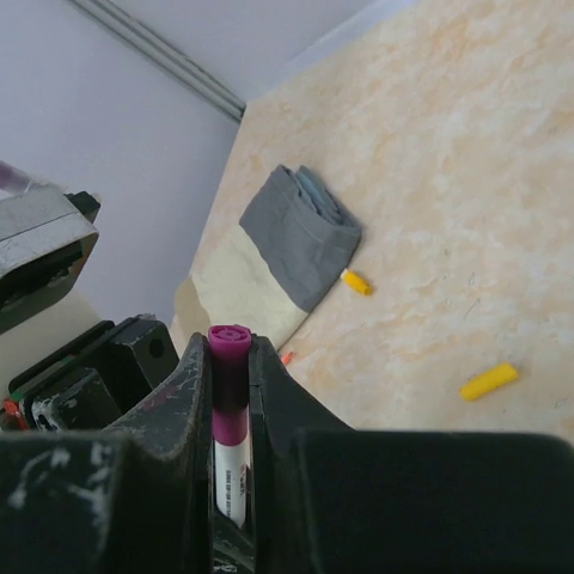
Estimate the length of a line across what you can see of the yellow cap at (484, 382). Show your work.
True size ≈ 4.1 cm
Edges: (460, 395), (514, 368)
Apparent size = sqrt((514 - 460)^2 + (395 - 368)^2) = 60 px
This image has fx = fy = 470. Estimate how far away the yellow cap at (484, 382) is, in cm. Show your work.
Depth = focal length * true size / apparent size = 470 * 4.1 / 60 = 32.1 cm
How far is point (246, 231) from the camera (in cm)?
61.3
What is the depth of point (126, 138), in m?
0.81
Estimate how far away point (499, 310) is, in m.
0.35
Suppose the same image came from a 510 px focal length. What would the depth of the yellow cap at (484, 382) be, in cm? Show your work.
Depth = focal length * true size / apparent size = 510 * 4.1 / 60 = 34.9 cm
